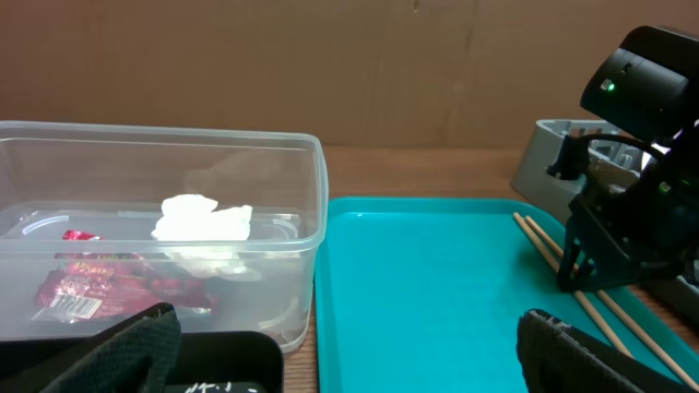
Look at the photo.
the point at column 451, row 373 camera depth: 26.5 centimeters
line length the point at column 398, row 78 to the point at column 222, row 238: 41.1 centimeters
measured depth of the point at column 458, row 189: 52.8 centimeters
